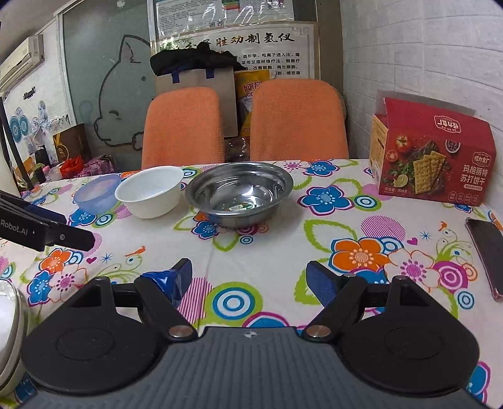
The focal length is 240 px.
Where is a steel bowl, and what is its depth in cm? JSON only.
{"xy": [241, 193], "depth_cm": 34.6}
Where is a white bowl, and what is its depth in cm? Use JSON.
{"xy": [157, 198], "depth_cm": 30.4}
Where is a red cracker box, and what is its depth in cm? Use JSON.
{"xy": [428, 152], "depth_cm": 27.8}
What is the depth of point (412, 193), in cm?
32.2
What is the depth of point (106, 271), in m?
0.248
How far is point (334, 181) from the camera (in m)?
0.392
